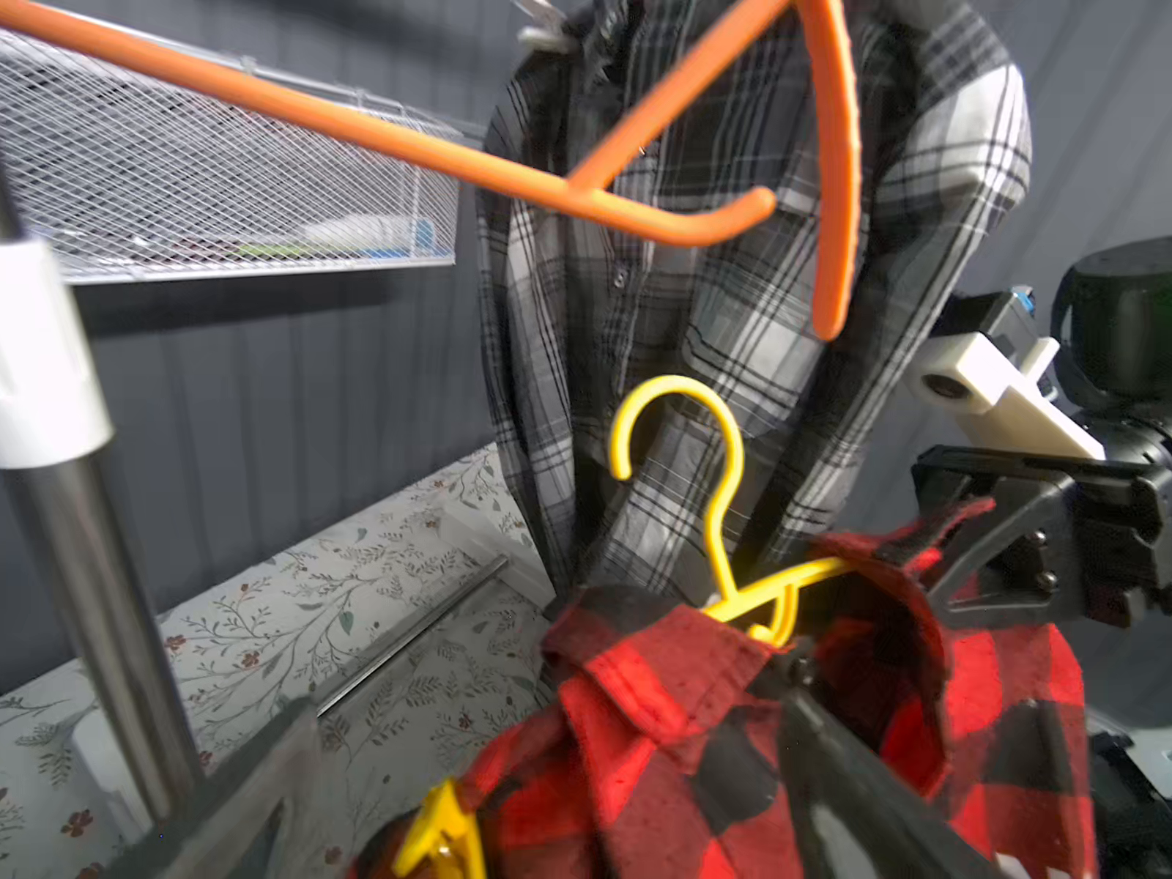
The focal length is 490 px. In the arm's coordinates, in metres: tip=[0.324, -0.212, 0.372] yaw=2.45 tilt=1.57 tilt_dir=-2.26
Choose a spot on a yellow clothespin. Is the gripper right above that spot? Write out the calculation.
Yellow clothespin: pixel (443, 837)
Going straight down, the gripper lands: below the picture
Offset right in the picture ≈ -0.018 m
Offset up in the picture ≈ 0.024 m
Picture right, in the arm's axes = (cos(yaw), sin(yaw)) = (cos(2.45), sin(2.45)) = (-0.770, 0.638)
Picture up, in the arm's axes = (-sin(yaw), cos(yaw)) = (-0.638, -0.770)
Move = offset right * picture right + offset up * picture up = -0.018 * (-0.770, 0.638) + 0.024 * (-0.638, -0.770) = (-0.001, -0.030) m
Target = tip + move = (0.324, -0.212) + (-0.001, -0.030) = (0.323, -0.242) m
Distance to move = sqrt((-0.001)^2 + (-0.030)^2) = 0.030 m
Lined up (within 0.02 m)? 0.030 >= 0.02, so no
